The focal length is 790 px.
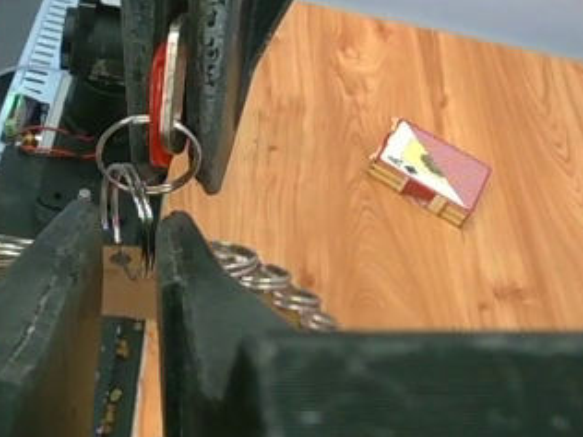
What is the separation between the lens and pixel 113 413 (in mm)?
512

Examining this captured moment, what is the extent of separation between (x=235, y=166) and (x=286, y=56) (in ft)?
0.524

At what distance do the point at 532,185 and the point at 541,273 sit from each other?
0.099 m

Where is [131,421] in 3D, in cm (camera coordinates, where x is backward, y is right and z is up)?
(-51.3, -10.3, -12.9)

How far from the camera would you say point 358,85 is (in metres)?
0.769

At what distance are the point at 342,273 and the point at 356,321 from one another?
4.1 centimetres

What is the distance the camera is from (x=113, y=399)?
1.699ft

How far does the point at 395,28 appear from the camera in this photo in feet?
2.761

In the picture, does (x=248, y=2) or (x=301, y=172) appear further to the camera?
(x=301, y=172)

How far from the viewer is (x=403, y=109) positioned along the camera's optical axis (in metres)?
0.765

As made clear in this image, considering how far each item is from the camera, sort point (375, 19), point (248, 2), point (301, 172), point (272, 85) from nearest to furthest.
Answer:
1. point (248, 2)
2. point (301, 172)
3. point (272, 85)
4. point (375, 19)

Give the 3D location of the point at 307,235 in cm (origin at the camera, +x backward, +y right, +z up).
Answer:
(-64.1, 1.0, -1.2)

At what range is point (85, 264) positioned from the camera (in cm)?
11.7

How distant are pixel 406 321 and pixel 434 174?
14.1 centimetres

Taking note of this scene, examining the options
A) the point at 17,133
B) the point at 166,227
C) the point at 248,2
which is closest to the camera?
the point at 166,227

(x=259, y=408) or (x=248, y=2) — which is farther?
(x=248, y=2)

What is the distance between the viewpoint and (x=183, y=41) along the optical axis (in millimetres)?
133

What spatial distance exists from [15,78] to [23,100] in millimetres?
26

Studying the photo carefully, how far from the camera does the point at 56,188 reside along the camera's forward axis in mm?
583

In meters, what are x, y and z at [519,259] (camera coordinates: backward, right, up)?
(-0.696, 0.183, -0.031)

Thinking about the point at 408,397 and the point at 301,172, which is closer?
the point at 408,397

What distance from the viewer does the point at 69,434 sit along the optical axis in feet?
0.330

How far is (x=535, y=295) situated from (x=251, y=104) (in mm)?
280
